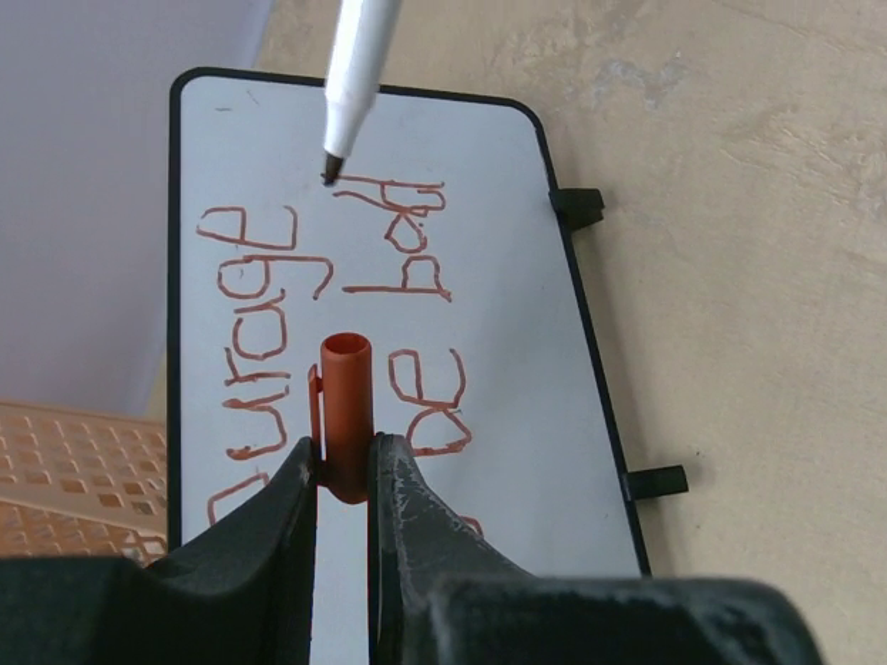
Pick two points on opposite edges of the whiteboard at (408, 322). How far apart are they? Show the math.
Physical size ≈ 20.6 cm
Edge pixels: (170, 321), (589, 324)
Apparent size = sqrt((589 - 170)^2 + (324 - 321)^2) = 419 px
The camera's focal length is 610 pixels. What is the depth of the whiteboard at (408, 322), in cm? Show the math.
Depth = focal length * physical size / apparent size = 610 * 20.6 / 419 = 30.0 cm
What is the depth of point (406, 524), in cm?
9.1
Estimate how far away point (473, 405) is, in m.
0.286
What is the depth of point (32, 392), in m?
0.598
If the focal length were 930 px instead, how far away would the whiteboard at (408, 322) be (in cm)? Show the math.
Depth = focal length * physical size / apparent size = 930 * 20.6 / 419 = 45.7 cm
